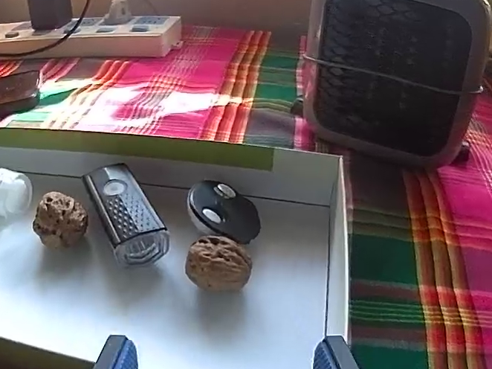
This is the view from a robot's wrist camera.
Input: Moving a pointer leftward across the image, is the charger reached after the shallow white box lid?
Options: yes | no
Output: yes
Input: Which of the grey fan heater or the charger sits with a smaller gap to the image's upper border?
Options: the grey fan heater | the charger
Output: the charger
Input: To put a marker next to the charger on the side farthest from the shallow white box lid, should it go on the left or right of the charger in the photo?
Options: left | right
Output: left
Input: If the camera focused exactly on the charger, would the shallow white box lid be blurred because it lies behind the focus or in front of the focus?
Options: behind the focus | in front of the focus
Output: in front of the focus
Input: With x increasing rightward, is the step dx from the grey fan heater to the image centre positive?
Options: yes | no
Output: no
